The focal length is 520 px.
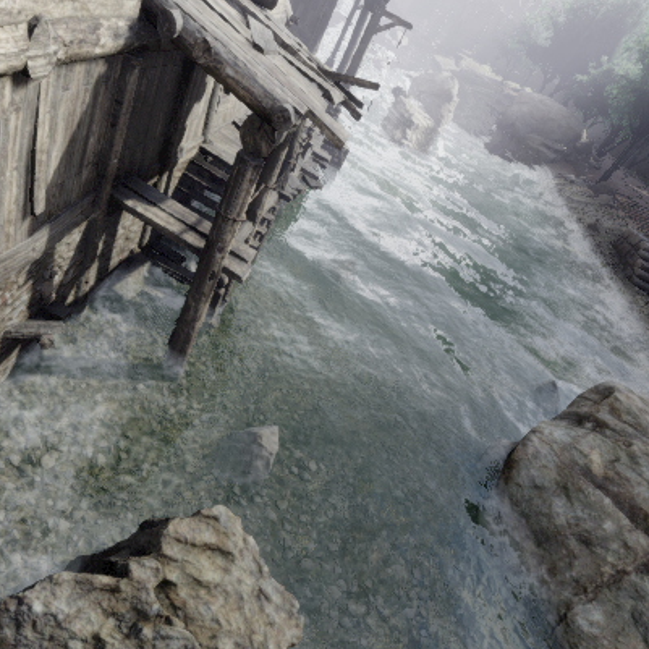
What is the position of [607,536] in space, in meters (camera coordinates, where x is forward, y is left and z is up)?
(9.74, -4.92, -3.82)

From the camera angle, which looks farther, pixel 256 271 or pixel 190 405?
pixel 256 271

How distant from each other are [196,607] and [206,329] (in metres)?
6.79

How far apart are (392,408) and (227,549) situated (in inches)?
295

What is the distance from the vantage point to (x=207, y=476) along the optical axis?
8468mm

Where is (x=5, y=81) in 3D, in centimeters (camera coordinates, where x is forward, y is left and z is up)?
(495, 318, 240)

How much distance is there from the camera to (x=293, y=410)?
434 inches

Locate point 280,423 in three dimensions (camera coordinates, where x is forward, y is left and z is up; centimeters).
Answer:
(1050, 96, -206)

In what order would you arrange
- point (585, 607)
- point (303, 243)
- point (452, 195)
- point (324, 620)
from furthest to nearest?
point (452, 195) > point (303, 243) > point (585, 607) > point (324, 620)

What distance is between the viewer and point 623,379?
19.9m

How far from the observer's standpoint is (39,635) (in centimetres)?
434

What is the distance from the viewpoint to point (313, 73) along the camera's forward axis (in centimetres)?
947

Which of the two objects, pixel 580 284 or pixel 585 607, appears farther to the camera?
pixel 580 284

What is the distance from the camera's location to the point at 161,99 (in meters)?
8.95

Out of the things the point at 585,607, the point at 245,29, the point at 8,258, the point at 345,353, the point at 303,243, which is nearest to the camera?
the point at 8,258

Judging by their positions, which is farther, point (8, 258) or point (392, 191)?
point (392, 191)

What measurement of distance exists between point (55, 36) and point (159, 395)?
19.2 feet

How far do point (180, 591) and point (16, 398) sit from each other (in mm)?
4331

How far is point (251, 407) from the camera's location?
1039 cm

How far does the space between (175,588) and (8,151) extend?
202 inches

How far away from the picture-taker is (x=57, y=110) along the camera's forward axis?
6047 millimetres

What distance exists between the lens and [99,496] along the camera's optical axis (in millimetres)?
7148

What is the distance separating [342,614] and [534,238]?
26.5m
